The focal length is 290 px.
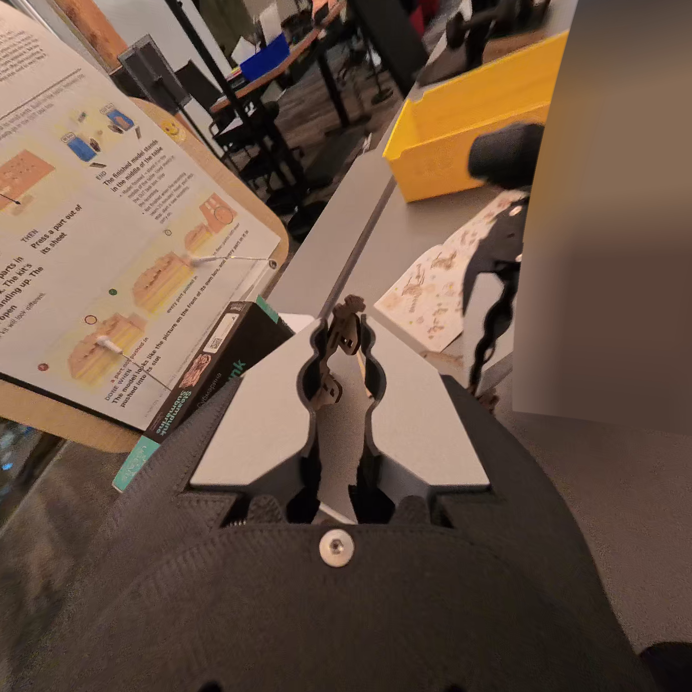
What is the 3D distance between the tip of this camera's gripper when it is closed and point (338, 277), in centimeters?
40.1

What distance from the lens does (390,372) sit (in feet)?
0.32

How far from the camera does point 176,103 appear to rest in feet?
5.72

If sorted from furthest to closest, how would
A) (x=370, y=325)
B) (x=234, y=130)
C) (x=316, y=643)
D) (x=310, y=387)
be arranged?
(x=234, y=130) → (x=370, y=325) → (x=310, y=387) → (x=316, y=643)

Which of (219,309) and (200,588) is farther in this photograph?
(219,309)

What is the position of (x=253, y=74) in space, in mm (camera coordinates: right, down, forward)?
(-605, -1781, 1901)

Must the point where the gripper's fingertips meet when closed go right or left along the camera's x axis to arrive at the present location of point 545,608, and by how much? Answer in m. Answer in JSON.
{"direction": "right", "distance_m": 0.030}

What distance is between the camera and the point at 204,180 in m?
0.35

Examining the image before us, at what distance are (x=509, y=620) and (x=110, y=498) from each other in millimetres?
2221

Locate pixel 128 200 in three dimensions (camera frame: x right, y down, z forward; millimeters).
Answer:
(-225, -150, 301)

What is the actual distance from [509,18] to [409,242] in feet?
2.53

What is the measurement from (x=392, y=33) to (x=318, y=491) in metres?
1.41

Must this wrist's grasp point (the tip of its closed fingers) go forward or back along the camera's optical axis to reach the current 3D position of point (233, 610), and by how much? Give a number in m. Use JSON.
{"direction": "back", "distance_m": 0.109}

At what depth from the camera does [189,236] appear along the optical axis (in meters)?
0.34

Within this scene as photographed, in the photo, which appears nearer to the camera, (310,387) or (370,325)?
(310,387)

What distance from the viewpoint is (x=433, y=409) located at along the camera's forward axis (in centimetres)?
8.2

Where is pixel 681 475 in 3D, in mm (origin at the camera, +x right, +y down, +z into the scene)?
(253, 98, 219)

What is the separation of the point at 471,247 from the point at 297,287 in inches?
12.66

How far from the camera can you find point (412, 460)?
6.9cm

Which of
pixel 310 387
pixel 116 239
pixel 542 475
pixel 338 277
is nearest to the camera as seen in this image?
pixel 542 475

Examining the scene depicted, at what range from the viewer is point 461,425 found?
0.08m

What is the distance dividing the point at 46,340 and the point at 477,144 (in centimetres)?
37.3

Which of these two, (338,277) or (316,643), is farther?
(338,277)

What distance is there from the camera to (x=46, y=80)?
10.61 inches

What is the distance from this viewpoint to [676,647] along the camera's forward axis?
6.95 inches

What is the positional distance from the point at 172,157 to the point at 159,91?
206.2 cm

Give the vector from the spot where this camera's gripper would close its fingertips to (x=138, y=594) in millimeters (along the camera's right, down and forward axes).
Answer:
(-32, 53, -108)
